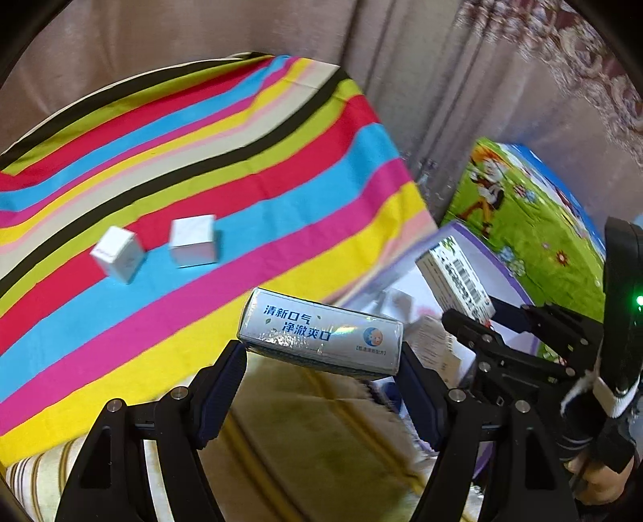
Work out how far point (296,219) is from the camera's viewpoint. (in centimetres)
Around 29.8 centimetres.
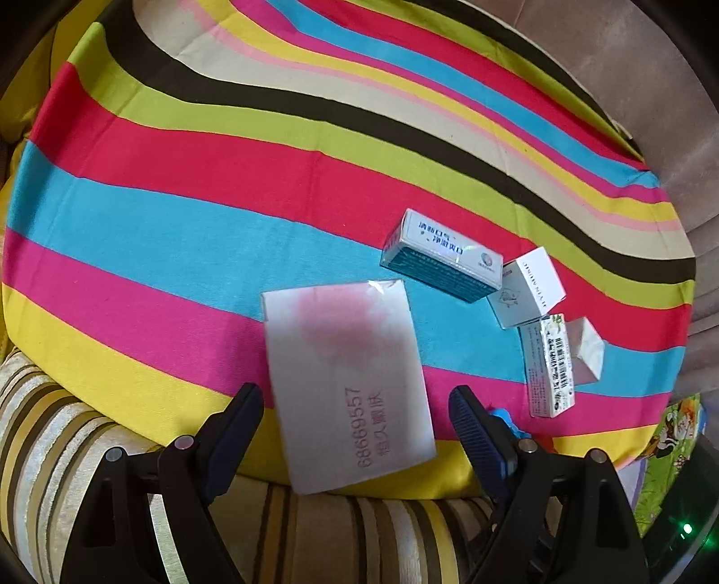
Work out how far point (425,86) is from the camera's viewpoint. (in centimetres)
Around 26.7 centimetres.
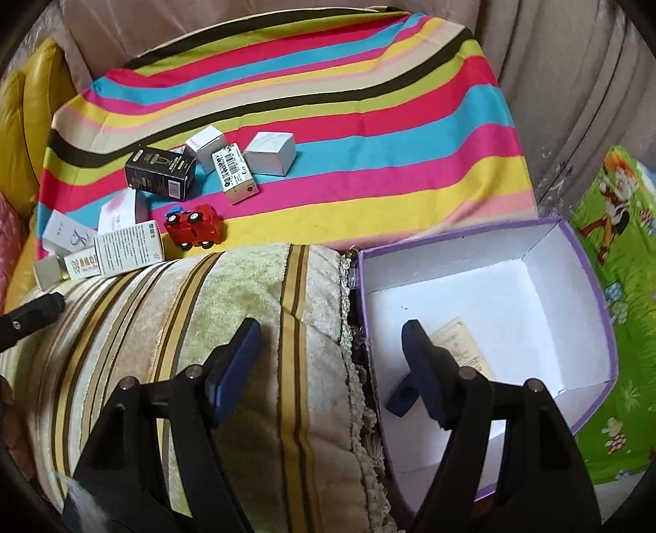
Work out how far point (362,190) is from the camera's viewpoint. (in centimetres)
Around 25.5 centimetres.
